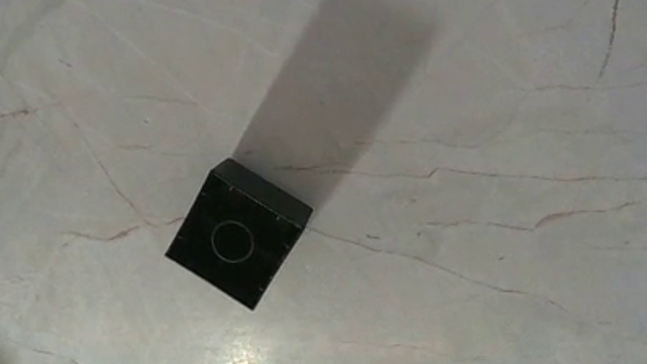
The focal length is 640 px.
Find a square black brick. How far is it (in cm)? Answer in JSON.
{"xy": [240, 230], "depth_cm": 18.9}
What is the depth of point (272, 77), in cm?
19.9
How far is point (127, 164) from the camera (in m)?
0.217
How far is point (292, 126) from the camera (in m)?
0.201
